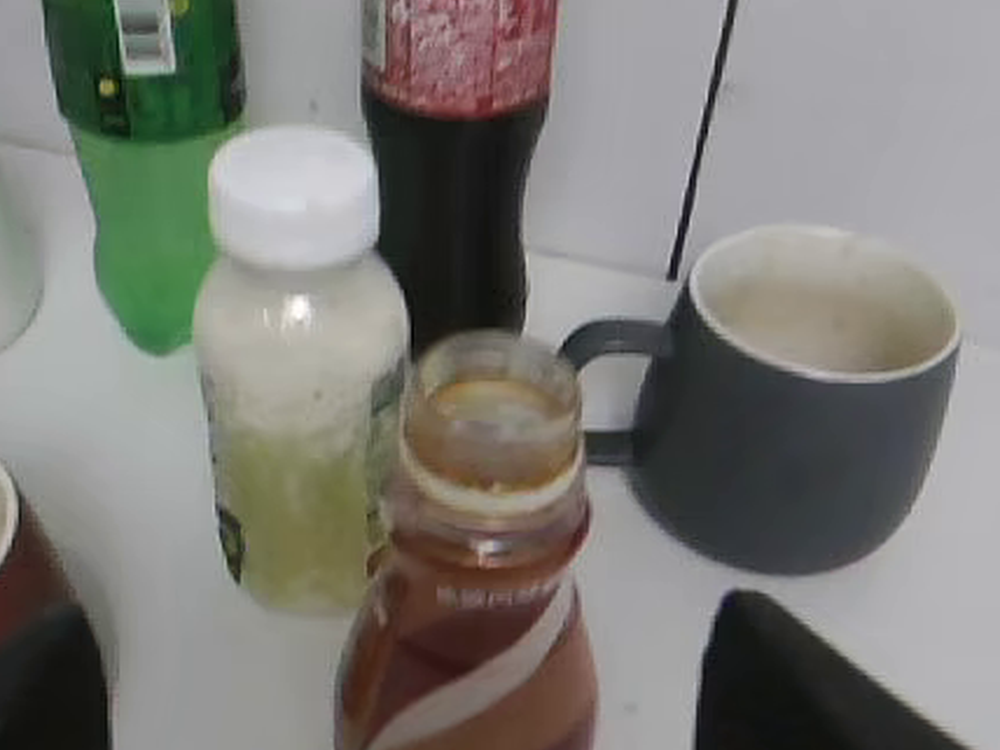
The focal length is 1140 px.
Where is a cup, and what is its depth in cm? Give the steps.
Location: (779, 447)
Edges: (639, 494), (950, 300)
Apparent size = sqrt((950 - 639)^2 + (494 - 300)^2) = 367 px
Real size: about 10.6 cm
Depth = focal length * real size / apparent size = 1140 * 10.6 / 367 = 32.9 cm
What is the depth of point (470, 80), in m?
0.336
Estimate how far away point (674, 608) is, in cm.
34.6
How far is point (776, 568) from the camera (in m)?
0.351
